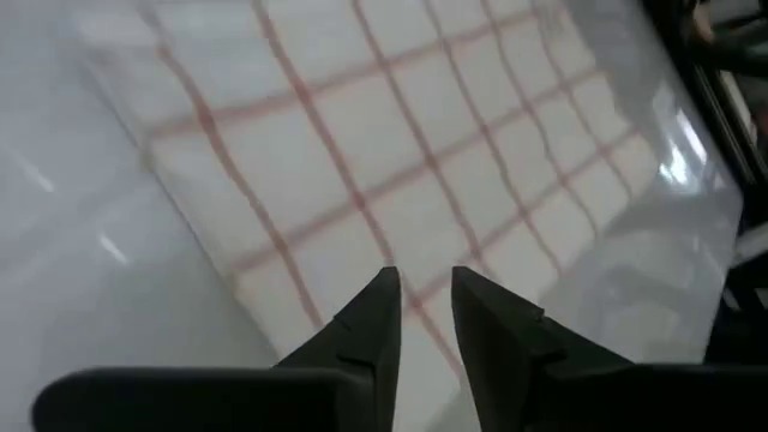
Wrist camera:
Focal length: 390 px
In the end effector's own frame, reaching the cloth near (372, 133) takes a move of 0.8 inches to the left, 0.9 inches up and 5.9 inches forward.
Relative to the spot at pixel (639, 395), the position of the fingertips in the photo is higher.
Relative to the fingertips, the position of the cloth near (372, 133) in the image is higher.
